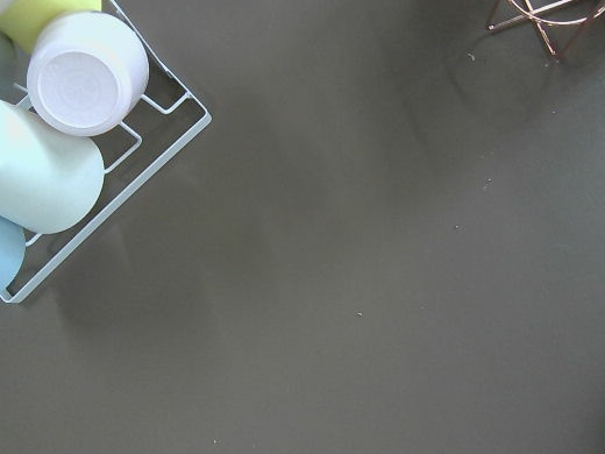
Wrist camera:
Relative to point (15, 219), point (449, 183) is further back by nine centimetres.
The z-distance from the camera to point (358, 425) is forty-one centimetres.
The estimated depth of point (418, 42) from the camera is forty-six centimetres.
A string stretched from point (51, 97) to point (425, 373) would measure thirty-two centimetres.
